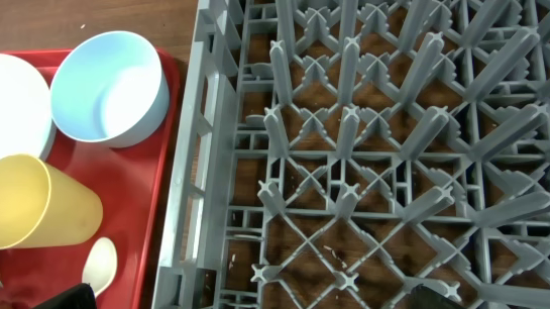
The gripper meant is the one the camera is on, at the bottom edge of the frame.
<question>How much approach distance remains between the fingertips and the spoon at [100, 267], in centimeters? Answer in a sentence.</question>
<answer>The remaining forward travel before the fingers are even with the spoon at [100, 267] is 17.8 cm.</answer>
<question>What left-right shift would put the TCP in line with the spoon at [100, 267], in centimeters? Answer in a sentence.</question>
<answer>The left-right offset of the spoon at [100, 267] with respect to the end effector is 14.6 cm left.</answer>
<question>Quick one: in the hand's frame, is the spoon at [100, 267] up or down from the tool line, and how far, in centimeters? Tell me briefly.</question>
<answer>You'd move 13.4 cm down.</answer>
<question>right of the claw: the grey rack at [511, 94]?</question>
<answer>Yes</answer>
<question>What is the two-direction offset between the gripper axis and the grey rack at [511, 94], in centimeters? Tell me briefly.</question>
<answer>You'd move 21.7 cm right and 2.4 cm up.</answer>
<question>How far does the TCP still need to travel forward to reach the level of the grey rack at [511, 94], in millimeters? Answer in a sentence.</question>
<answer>In the pointing direction, the distance still to close between the jaws and the grey rack at [511, 94] is 207 mm.</answer>
